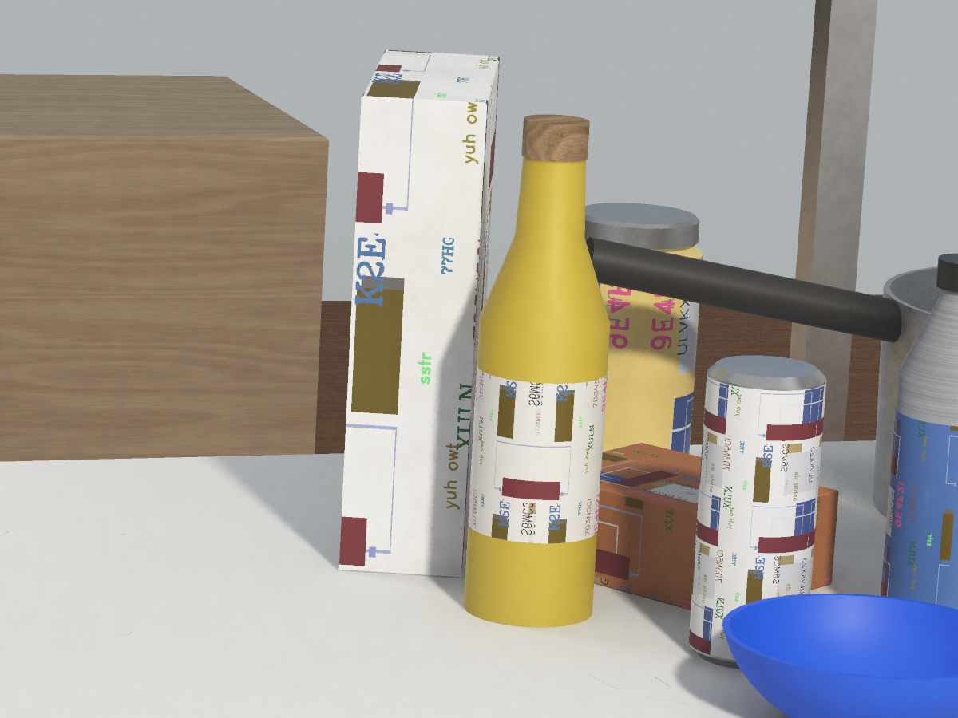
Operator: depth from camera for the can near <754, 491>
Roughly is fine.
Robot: About 1.7m
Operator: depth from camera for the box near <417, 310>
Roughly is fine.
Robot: About 1.8m
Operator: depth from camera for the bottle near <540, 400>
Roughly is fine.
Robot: About 1.7m
